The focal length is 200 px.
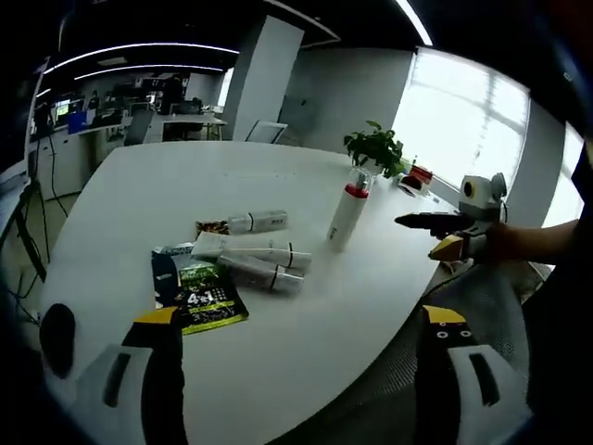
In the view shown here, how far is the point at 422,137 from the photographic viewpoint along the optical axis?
6.591 ft

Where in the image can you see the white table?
(185,177)

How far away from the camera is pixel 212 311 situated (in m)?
0.207

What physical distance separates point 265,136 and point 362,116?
1.900m

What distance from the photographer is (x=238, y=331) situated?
198 millimetres

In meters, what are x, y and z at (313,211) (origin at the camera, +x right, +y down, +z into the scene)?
(0.034, -0.026, 0.519)

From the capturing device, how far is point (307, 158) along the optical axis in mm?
1118

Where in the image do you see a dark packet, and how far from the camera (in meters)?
[167,264], 0.237 meters

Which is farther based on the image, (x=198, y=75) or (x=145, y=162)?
(x=198, y=75)

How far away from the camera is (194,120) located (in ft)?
6.665

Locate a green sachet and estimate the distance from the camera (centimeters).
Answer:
[206,301], 21.5 centimeters

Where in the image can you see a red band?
(355,191)

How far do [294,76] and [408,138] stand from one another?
9.042 feet

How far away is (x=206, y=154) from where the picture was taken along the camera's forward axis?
2.432 ft

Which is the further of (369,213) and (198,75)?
(198,75)

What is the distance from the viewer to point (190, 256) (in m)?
0.268

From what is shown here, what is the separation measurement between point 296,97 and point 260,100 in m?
1.156

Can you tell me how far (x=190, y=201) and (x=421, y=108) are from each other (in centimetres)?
279.6

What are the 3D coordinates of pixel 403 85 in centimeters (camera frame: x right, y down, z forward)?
(142.6, -188.7, 194.8)

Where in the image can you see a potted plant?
[375, 148]

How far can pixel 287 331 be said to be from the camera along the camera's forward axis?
21.7cm

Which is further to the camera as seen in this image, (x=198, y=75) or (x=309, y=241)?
(x=198, y=75)
